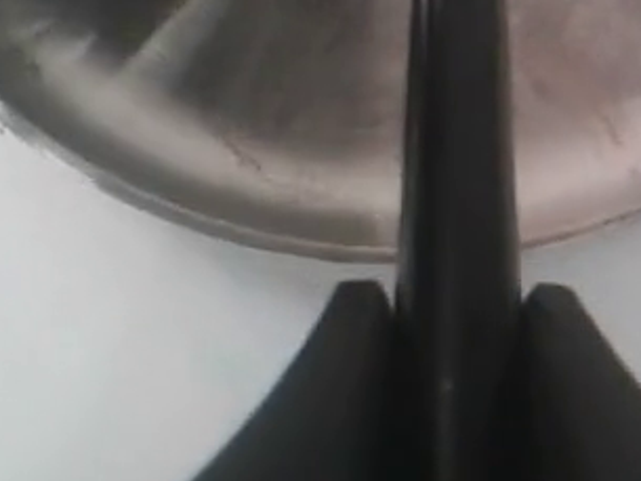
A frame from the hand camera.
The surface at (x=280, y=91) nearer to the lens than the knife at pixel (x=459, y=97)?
No.

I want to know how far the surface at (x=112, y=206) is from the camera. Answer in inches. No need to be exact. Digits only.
10

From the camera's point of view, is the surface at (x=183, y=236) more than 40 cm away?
No.

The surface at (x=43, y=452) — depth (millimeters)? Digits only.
251

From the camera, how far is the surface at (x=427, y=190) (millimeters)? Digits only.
115

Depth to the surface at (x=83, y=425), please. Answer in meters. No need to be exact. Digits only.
0.25

